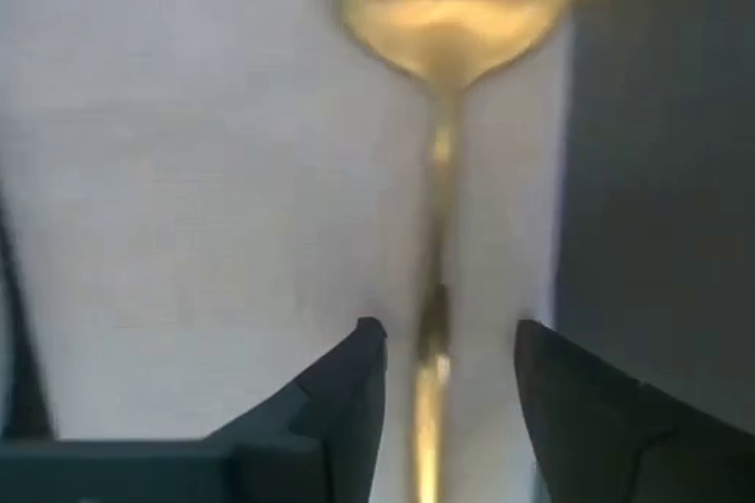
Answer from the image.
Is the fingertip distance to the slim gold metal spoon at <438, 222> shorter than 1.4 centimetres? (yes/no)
no

